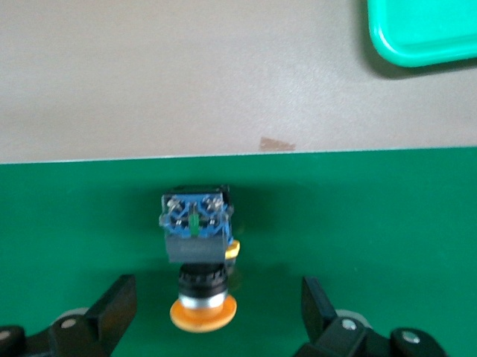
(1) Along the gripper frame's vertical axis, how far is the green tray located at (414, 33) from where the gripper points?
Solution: Up by 165 mm
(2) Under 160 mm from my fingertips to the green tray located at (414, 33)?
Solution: No
